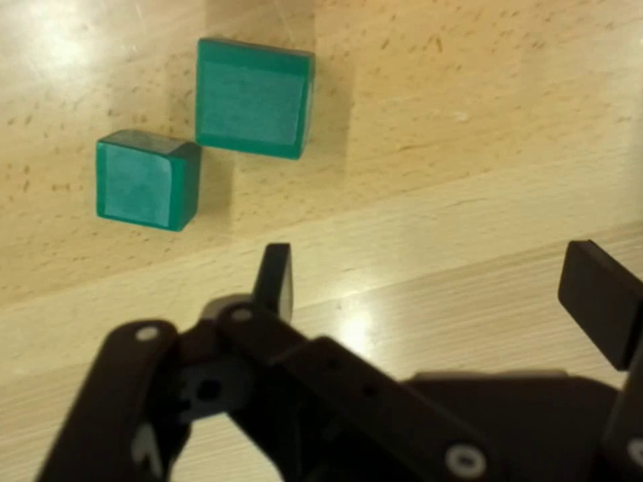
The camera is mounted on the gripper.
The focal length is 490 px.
Tell me the distance between the surface at [23, 49] and the green block @ [255, 100]. Use cm. Number only.
10.3
Depth to the green block @ [255, 100], please. Use cm. Number only.
17.8
Which is closest to the camera between the surface at [230, 443] and the surface at [250, 355]?
surface at [250, 355]
Please report the distance between the lens and the surface at [370, 188]. Use cm. Number only.
21.7
Determine the distance from the surface at [371, 270] to the surface at [345, 385]. Use cm. Number only.
15.1
